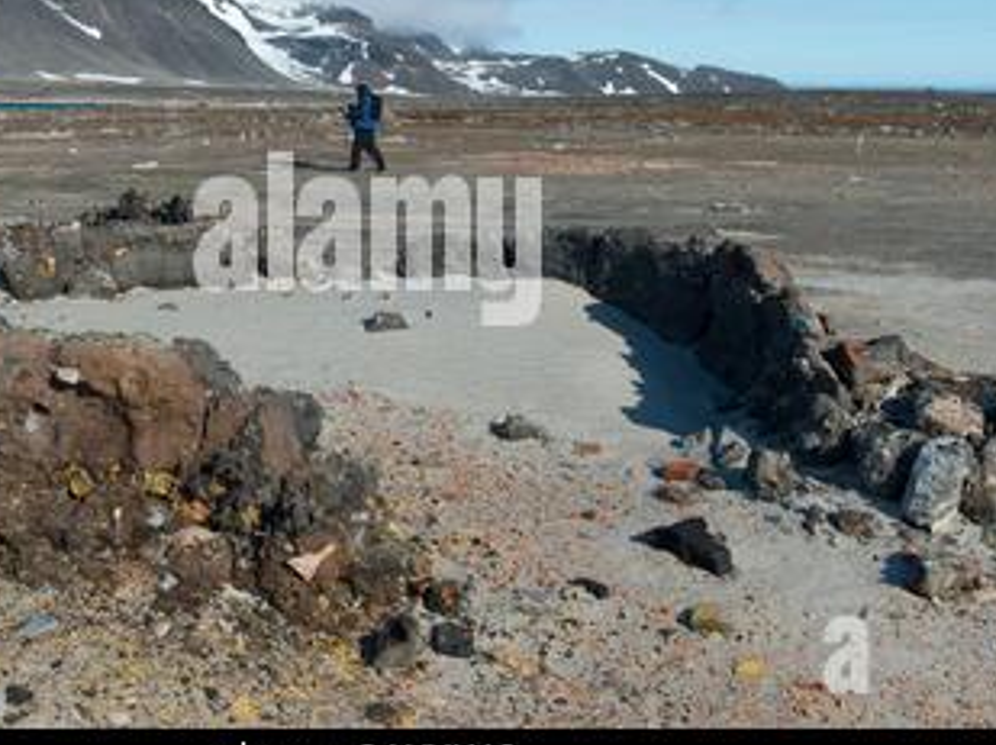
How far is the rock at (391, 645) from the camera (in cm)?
650.4
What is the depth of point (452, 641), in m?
6.55
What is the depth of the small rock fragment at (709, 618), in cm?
676.6
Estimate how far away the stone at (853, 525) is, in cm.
765.6
